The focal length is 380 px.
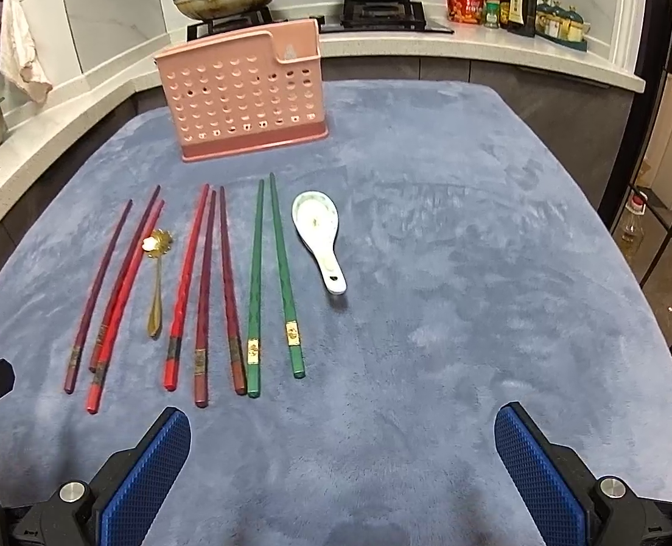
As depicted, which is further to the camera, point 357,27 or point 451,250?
point 357,27

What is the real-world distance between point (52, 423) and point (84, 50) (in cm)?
94.6

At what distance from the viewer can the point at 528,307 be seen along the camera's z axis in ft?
0.796

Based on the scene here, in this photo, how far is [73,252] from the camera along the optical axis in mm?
338

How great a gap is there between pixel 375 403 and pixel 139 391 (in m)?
0.156

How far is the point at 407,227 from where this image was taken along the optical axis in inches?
12.25

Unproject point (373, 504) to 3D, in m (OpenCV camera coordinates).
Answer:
(0.018, 0.115, 0.162)

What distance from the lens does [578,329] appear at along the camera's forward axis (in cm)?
22.4

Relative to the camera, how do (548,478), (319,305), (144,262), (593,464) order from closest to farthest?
(548,478) < (593,464) < (319,305) < (144,262)

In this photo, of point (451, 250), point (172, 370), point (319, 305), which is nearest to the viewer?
point (172, 370)

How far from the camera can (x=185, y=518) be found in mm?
160

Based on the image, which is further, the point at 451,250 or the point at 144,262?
the point at 144,262

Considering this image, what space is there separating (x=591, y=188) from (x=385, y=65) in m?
0.726

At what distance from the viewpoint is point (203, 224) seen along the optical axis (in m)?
0.339

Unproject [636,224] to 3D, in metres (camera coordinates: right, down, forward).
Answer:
(1.130, -0.212, 1.089)

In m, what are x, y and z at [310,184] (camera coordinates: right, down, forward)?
(-0.026, -0.088, 0.368)

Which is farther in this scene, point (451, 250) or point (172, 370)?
point (451, 250)

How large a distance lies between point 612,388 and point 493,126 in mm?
386

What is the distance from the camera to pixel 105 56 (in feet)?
2.555

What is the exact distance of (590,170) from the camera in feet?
2.964

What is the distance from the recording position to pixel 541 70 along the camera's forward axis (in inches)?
28.20

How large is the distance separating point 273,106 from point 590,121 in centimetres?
88.2

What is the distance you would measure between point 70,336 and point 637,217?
1591mm
